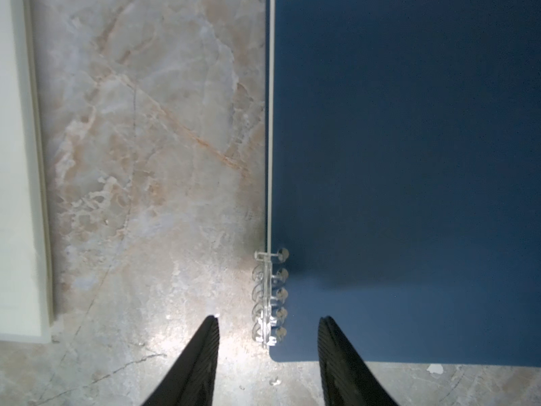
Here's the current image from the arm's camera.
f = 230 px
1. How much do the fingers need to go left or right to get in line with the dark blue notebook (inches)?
right by 2.8
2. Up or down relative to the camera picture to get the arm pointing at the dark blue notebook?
up
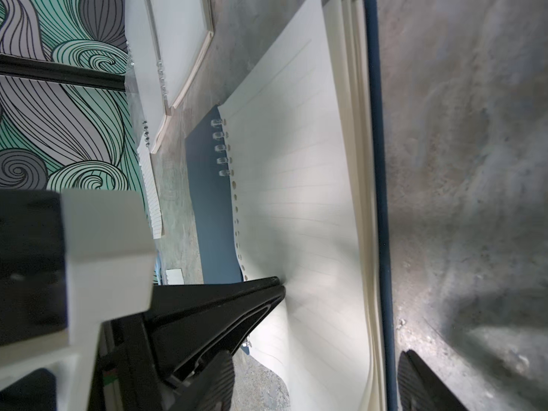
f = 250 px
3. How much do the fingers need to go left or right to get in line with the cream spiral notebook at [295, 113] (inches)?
left by 0.4
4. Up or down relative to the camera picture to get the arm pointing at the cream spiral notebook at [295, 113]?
up
